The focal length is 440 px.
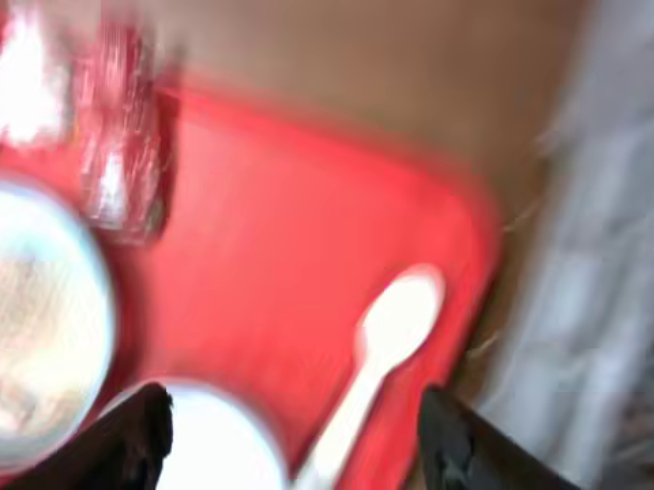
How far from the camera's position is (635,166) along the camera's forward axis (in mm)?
188

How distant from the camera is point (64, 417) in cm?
27.4

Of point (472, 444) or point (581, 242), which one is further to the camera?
point (581, 242)

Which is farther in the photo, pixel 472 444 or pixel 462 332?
pixel 462 332

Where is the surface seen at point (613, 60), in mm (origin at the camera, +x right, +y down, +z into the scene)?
(137, -89, 222)

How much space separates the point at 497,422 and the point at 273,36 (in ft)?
0.83

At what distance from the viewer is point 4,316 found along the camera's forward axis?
10.93 inches

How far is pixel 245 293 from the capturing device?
0.27 metres

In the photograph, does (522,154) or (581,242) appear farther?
(522,154)

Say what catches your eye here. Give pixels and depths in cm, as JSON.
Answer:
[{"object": "spoon", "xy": [386, 339], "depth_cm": 26.2}]

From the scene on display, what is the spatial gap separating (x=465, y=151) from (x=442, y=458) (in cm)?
21.5

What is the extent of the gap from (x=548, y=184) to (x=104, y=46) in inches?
10.59

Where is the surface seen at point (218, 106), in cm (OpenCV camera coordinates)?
(-6.9, -8.8, 27.5)

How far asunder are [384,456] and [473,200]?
0.16 metres

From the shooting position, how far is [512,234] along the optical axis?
0.26 metres

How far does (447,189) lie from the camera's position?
25.7cm

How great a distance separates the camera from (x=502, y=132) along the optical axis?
0.873ft

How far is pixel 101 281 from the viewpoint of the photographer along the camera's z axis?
26.3 cm
